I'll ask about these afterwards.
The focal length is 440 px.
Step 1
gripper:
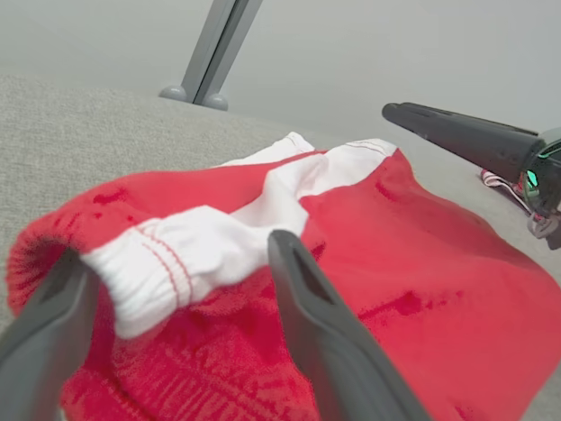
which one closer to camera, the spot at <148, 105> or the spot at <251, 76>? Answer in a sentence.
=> The spot at <148, 105> is nearer.
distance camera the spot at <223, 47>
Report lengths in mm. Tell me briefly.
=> 626 millimetres or so.
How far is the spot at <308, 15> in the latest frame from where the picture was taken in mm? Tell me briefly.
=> About 631 millimetres from the camera.
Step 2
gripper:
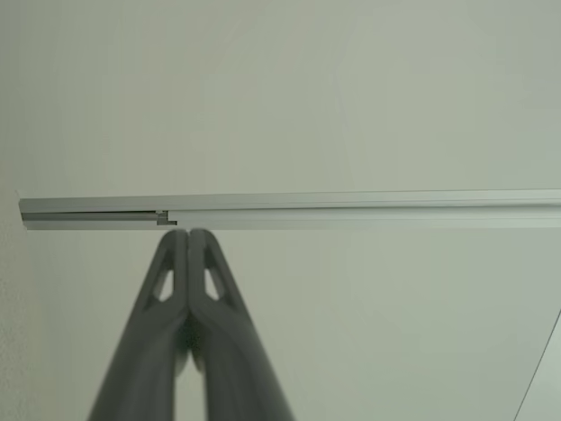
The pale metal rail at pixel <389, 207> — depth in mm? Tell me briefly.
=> Approximately 808 millimetres.
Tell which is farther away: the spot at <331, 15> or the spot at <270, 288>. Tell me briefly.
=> The spot at <270, 288>.
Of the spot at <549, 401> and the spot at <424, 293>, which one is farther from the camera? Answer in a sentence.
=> The spot at <549, 401> is further.
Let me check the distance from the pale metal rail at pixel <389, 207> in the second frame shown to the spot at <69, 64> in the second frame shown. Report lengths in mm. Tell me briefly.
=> Somewhere around 569 millimetres.
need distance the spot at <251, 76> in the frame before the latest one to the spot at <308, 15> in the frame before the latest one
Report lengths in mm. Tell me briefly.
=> Around 114 millimetres.
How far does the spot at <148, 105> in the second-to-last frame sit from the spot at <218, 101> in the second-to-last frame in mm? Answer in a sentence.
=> That's roughly 374 millimetres.
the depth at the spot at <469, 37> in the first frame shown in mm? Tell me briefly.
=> Roughly 758 millimetres.
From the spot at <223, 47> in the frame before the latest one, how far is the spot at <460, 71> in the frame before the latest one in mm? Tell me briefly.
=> About 417 millimetres apart.
